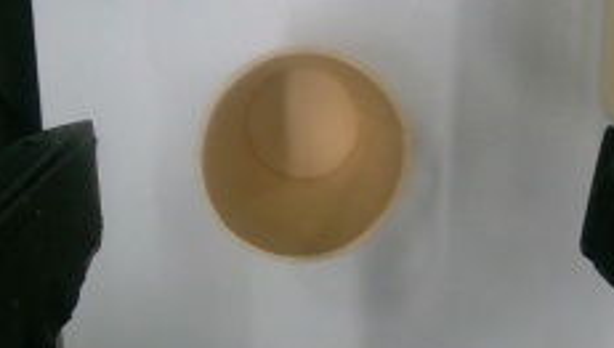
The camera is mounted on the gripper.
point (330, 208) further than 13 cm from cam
yep
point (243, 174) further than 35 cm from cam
nope
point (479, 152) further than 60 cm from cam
nope
